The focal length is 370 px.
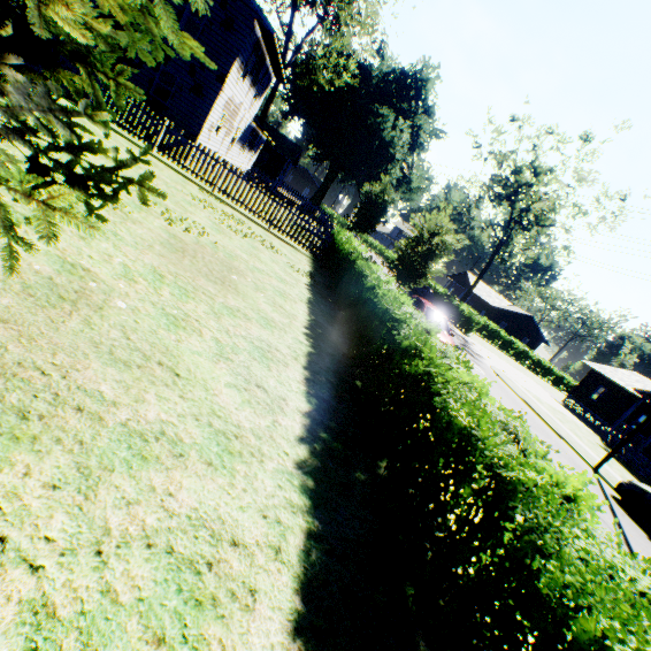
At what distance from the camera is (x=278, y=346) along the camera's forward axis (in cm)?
693

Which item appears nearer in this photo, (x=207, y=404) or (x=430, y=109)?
(x=207, y=404)

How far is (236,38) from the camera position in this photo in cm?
1967

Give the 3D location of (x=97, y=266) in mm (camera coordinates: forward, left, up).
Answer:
(5558, 3380, 868)

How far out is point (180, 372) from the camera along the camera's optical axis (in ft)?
14.8

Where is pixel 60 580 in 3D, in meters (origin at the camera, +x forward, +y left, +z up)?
(2.15, 1.56, -1.50)

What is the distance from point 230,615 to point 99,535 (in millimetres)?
1049

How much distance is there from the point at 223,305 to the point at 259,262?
482 cm

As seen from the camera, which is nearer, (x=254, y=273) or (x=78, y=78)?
(x=78, y=78)

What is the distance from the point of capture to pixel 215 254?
9.61 m

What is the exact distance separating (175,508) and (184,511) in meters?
0.08

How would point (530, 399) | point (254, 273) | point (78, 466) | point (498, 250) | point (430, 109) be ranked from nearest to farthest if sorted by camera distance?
point (78, 466) → point (254, 273) → point (530, 399) → point (498, 250) → point (430, 109)

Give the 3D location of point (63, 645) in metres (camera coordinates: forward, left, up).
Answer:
(1.92, 1.38, -1.69)

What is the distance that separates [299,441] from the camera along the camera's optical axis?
4.72 meters

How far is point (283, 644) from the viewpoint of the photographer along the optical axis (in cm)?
253

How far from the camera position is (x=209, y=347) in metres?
5.43

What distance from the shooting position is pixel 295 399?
5574mm

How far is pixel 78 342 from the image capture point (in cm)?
395

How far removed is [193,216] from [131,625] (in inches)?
443

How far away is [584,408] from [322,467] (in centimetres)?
4086

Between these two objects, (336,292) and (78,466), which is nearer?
(78,466)

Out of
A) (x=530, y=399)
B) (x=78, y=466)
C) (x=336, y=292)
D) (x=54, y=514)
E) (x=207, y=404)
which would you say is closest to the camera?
(x=54, y=514)

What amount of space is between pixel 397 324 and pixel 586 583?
492 cm
